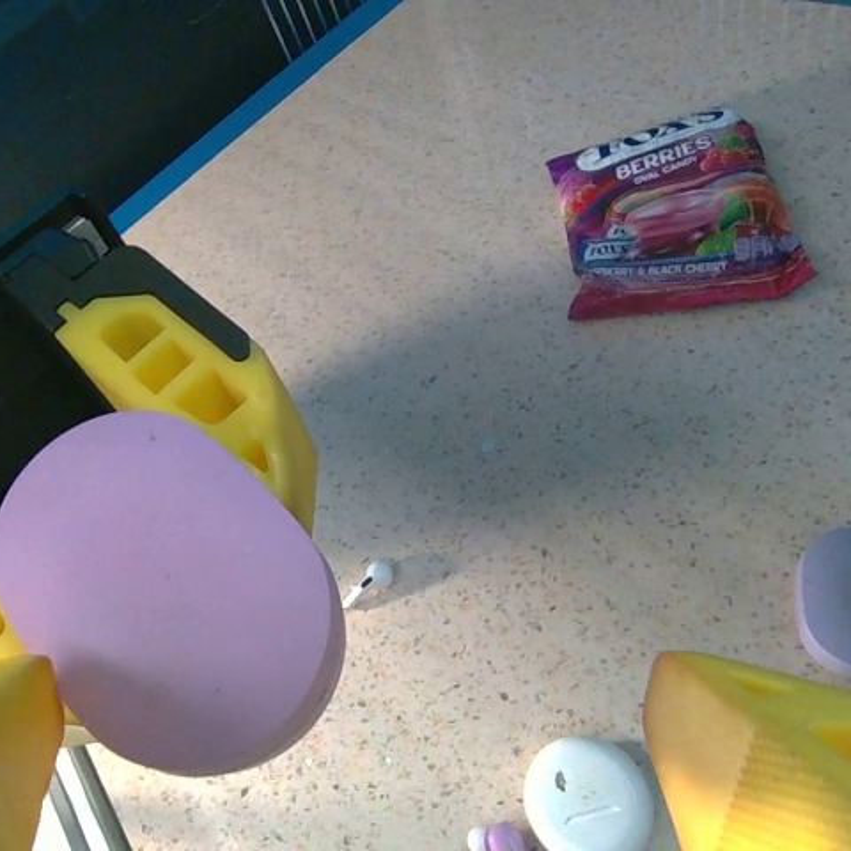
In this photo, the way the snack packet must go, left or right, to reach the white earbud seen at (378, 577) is left.
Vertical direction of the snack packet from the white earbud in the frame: up
